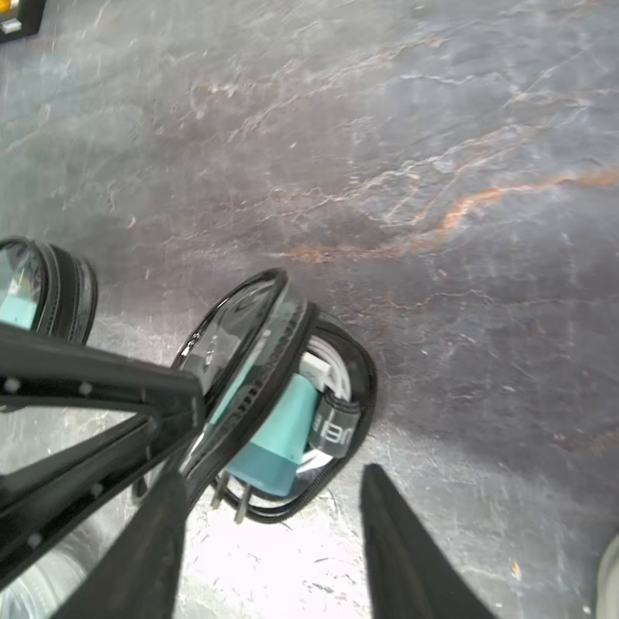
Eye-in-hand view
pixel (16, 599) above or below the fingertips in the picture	below
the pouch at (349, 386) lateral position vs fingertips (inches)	1.4 right
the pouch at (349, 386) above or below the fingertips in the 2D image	above
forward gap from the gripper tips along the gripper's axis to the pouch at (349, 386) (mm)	64
